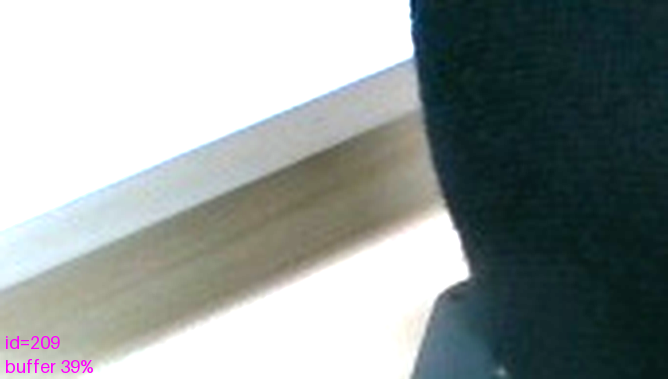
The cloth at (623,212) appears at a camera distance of 7.2 cm.
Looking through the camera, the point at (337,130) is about 17.2 cm away.
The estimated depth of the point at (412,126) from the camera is 20.5 cm.
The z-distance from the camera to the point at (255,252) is 19.7 cm.
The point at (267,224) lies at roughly 19.8 cm from the camera.
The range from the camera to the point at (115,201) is 13.5 cm.
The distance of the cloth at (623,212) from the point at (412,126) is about 13.4 cm.
